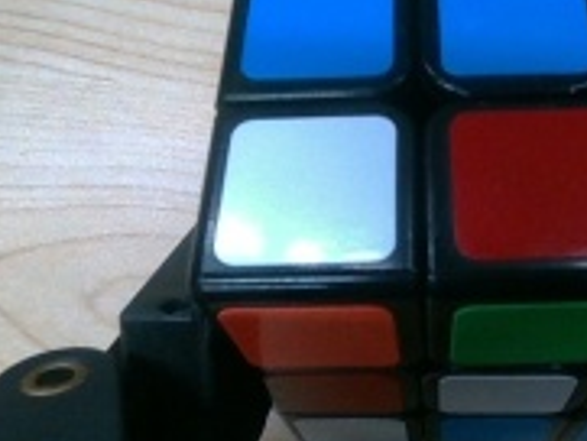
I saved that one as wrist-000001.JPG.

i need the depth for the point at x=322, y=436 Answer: 3.8 in
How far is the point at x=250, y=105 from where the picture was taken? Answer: 2.5 in
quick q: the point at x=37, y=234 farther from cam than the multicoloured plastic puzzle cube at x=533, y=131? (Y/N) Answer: Y
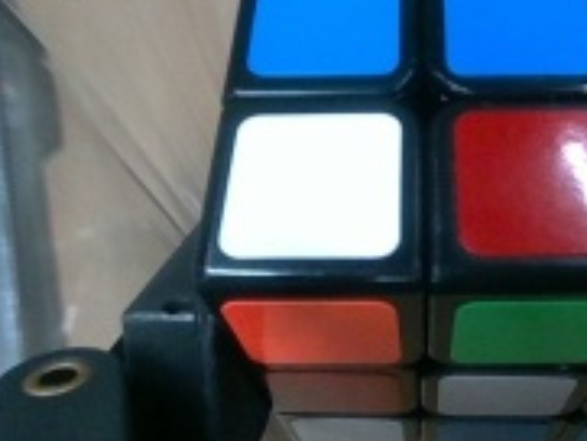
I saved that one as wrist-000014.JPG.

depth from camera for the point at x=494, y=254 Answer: 2.4 in
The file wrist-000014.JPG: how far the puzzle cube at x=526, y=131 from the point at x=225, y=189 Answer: 1.2 in
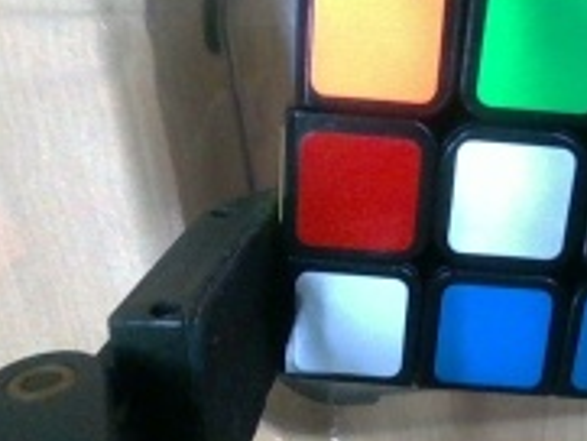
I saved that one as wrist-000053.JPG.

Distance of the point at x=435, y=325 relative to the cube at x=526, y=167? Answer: 0.8 in
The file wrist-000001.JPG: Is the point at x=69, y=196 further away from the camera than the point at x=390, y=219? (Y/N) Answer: Y
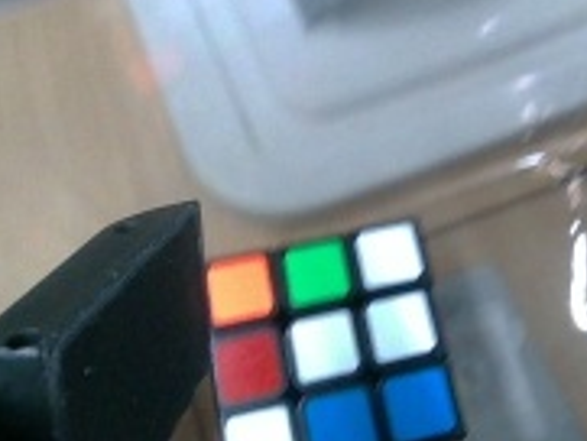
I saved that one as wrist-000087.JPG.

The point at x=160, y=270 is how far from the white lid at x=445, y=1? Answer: 9.2 in
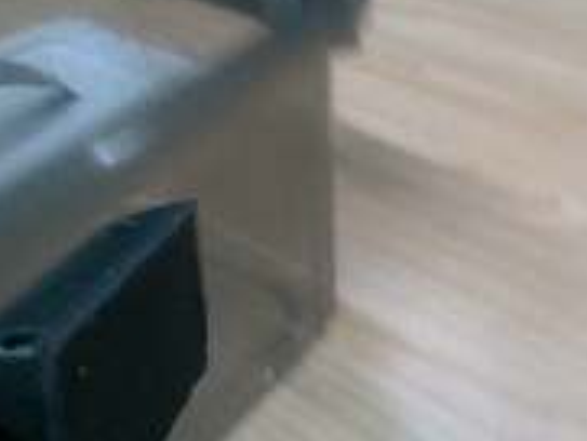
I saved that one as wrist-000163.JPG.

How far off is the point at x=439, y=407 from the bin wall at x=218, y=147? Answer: 4.5 in
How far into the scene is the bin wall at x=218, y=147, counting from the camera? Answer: 7.3 in
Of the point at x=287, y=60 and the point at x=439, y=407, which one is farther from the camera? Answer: the point at x=439, y=407
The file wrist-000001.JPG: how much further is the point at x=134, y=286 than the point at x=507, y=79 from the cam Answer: 2.6 in
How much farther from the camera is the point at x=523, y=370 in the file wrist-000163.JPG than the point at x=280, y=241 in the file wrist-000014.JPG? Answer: 6.6 in
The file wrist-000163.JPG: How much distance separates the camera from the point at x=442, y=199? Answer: 12.0 in
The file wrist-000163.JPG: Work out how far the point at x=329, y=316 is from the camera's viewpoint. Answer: 10.4 in
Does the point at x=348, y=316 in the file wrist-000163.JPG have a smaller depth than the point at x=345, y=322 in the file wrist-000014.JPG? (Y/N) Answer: N
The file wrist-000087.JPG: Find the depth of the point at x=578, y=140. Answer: 9.7 in
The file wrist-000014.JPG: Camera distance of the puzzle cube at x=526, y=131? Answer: 2.6 in
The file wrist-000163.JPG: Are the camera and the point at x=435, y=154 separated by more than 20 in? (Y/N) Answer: N
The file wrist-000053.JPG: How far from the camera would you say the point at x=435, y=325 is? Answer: 3.1 in
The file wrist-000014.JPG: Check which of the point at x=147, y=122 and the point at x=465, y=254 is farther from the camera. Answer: the point at x=147, y=122
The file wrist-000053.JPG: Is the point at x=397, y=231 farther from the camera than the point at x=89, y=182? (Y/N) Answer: N
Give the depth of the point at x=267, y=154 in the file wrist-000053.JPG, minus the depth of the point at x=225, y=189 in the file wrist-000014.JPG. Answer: 3.1 in
